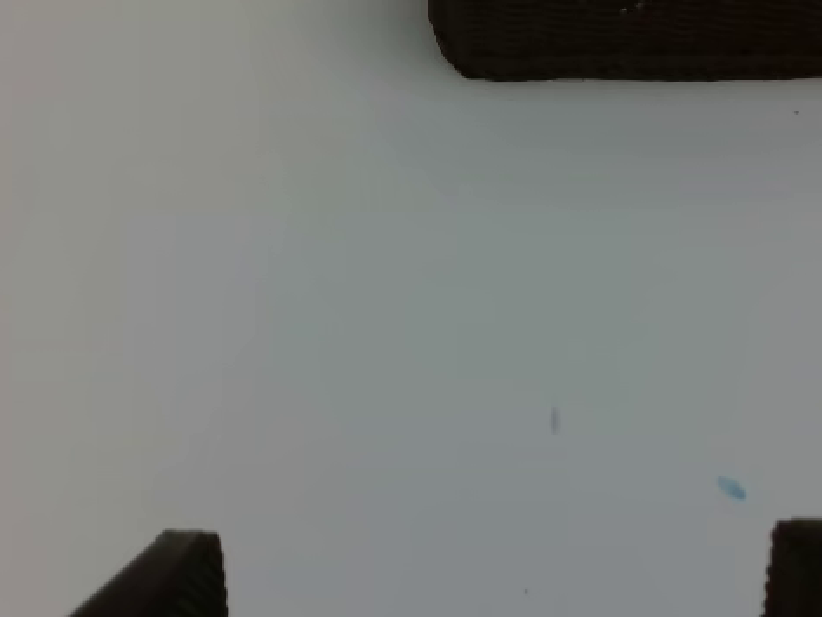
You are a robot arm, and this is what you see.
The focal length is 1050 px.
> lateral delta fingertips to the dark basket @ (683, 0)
10.1 centimeters to the right
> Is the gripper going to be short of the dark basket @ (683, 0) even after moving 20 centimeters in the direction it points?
yes
